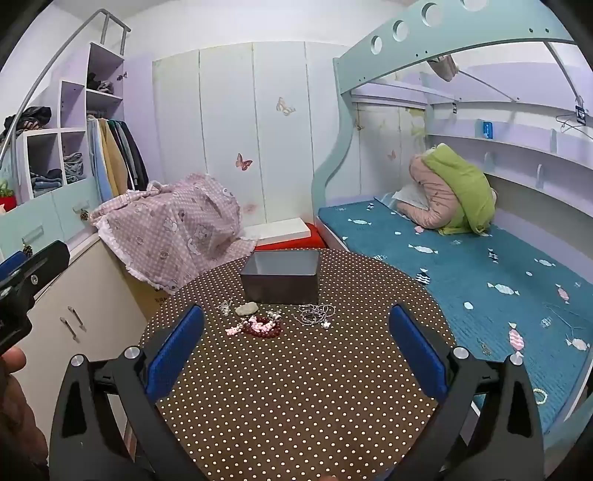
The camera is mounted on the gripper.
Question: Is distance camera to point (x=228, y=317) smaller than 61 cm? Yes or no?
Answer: Yes

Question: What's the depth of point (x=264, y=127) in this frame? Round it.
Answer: 150 cm

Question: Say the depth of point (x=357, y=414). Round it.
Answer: 21 cm

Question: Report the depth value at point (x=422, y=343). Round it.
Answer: 7 cm

